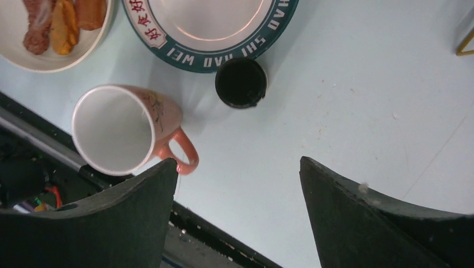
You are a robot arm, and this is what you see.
(1) So how far away from us is the green-rimmed plate at [198, 33] in this picture?
(A) 15.9 centimeters
(B) 27.9 centimeters
(C) 49.1 centimeters
Solution: B
(2) Give the lateral move that would center the gripper on the cream plate at [48, 62].
(A) right 24.4 centimeters
(B) left 24.4 centimeters
Solution: B
(3) Tell me whether the green-rimmed plate at [198, 33] is left or right of the end effector.
(A) left
(B) right
Solution: A
(4) What's the remaining forward stroke to the cream plate at [48, 62]?
(A) 32.8 centimeters
(B) 58.8 centimeters
(C) 18.3 centimeters
(D) 10.2 centimeters
Solution: C
